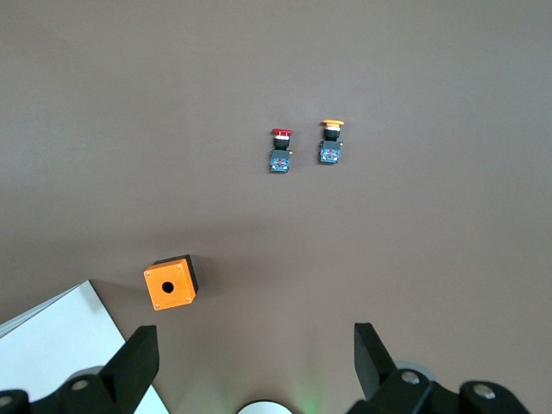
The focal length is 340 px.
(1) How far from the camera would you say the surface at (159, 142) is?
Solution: 62.7 cm.
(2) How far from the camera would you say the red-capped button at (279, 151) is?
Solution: 60.6 cm.
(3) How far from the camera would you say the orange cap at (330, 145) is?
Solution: 60.5 cm.
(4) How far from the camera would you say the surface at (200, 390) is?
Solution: 70.2 cm.
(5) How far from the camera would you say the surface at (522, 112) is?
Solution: 62.6 cm.
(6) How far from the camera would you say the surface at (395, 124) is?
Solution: 62.7 cm.
